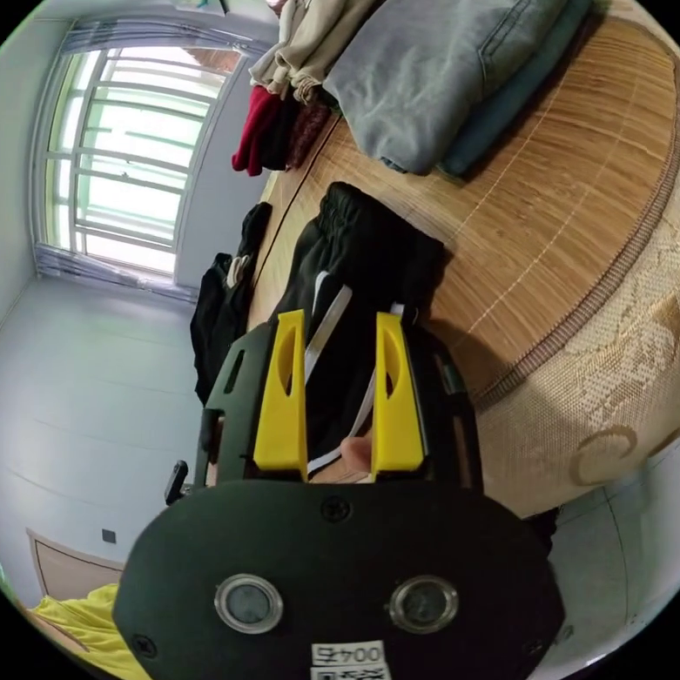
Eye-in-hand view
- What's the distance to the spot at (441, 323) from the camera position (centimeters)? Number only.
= 17.3
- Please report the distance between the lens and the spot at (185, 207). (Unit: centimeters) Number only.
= 191.6
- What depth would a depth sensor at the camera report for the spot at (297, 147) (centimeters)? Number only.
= 66.8
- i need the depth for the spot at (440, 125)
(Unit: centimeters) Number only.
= 12.6
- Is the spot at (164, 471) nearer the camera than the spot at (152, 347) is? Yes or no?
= Yes
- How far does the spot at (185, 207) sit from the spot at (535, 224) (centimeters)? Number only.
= 276.1
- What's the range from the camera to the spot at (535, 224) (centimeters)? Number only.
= 11.4
